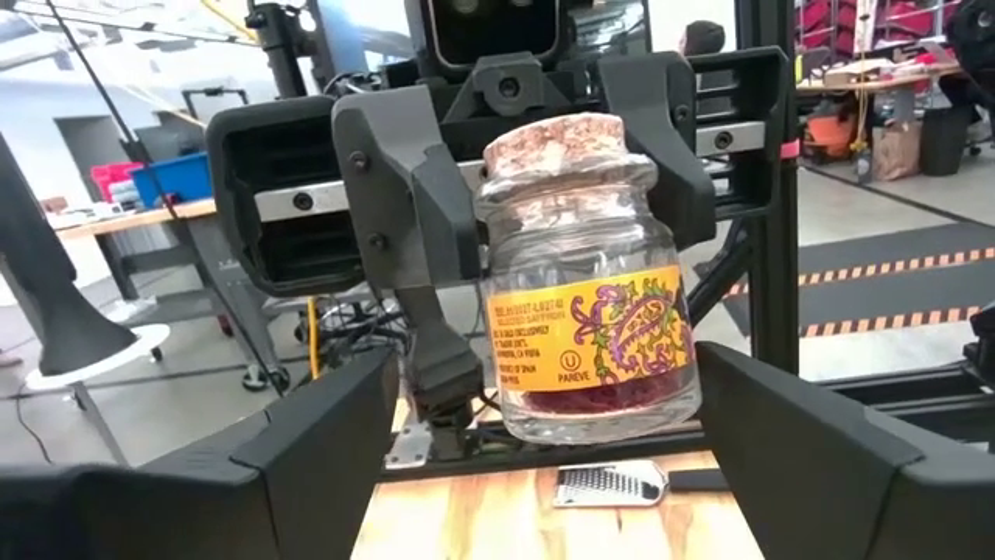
### Work out how far the grater @ x=610, y=487 is from the camera's viewpoint. Answer in centimeters.
52.5

